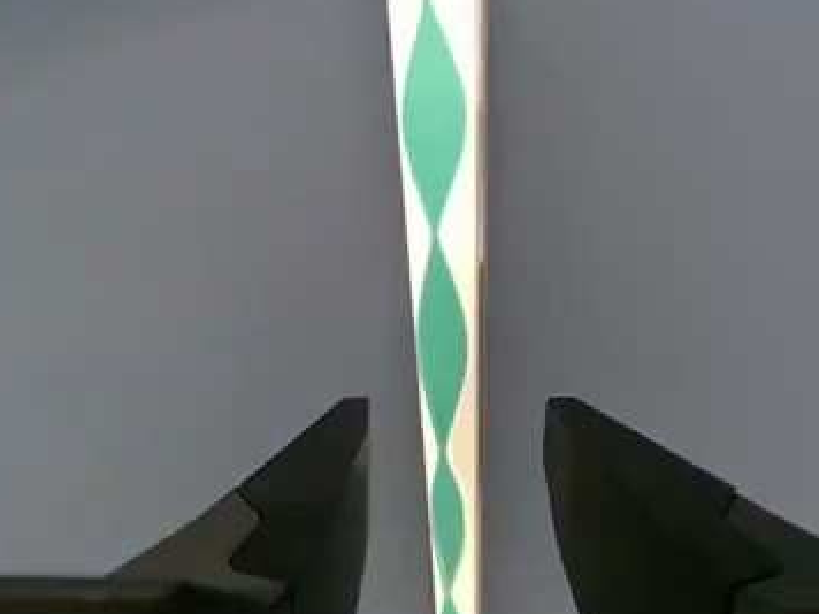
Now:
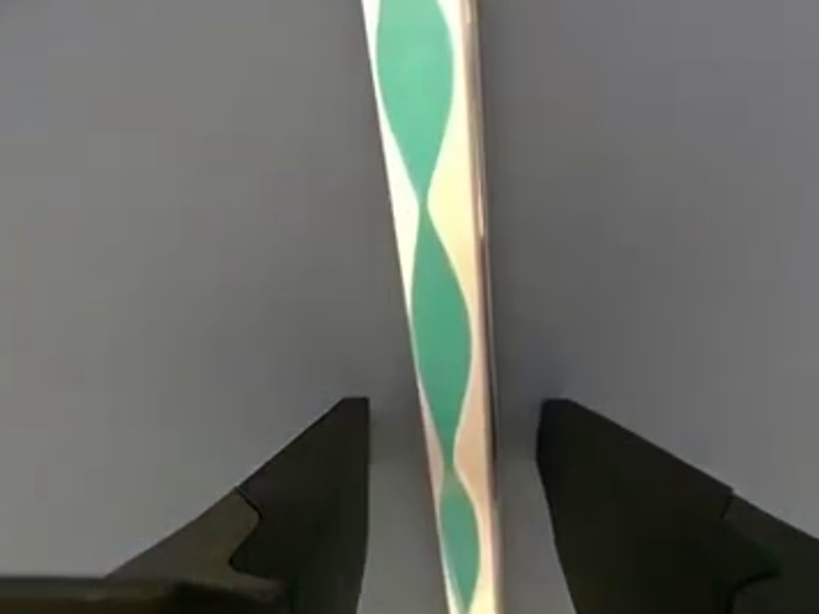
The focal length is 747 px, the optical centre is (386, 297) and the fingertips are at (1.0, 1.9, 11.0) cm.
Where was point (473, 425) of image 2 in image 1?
[466, 421]
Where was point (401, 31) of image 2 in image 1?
[421, 91]
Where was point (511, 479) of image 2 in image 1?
[494, 472]
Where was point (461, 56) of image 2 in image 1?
[470, 115]
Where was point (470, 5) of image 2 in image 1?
[480, 76]
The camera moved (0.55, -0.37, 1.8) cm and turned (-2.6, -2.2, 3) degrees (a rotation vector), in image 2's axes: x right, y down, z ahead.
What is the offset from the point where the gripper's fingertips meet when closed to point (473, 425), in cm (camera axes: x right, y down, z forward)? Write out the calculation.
In image 1: (466, 421)
Lens distortion: small
Without the rotation = (466, 421) rotated by (2.6, 2.2, -3) degrees = (500, 382)
Parallax in y = 382 - 425 = -43 px
Pixels from centre = 382 - 297 = 85 px
Depth = (focal length * move down - pixels from centre * move ahead) / parallax = (747 * (-0.37) - 85 * 1.8) / (-43) = (-276.39 - 153) / (-43) = -429.39 / (-43) = 10.0 cm
Right of the camera = (x - centre x) * depth / focal length = (473 - 386) * 10.0 / 747 = 1.2 cm
Down from the camera = (y - centre y) * depth / focal length = (425 - 297) * 10.0 / 747 = 1.7 cm
Offset = (right, down, depth) - fingertips = (1.2, 1.7, 10.0) - (1.0, 1.9, 11.0) = (0.2, -0.2, -1.0) cm
Would the fingertips close on that exact spot? yes
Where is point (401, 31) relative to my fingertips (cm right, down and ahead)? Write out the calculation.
In image 1: (421, 91)
Lens distortion: small
Without the rotation = (421, 91) rotated by (2.6, 2.2, -3) degrees = (439, 51)
Parallax in x = 439 - 401 = 38 px
Pixels from centre = 439 - 386 = 53 px
Depth = (focal length * move right - pixels from centre * move ahead) / parallax = (747 * 0.55 - 53 * 1.8) / 38 = (410.85 - 95.4) / 38 = 315.45 / 38 = 8.3 cm
Right of the camera = (x - centre x) * depth / focal length = (401 - 386) * 8.3 / 747 = 0.2 cm
Down from the camera = (y - centre y) * depth / focal length = (31 - 297) * 8.3 / 747 = -3.0 cm
Offset = (right, down, depth) - fingertips = (0.2, -3.0, 8.3) - (1.0, 1.9, 11.0) = (-0.8, -4.9, -2.7) cm
Would the fingertips close on that exact spot? no
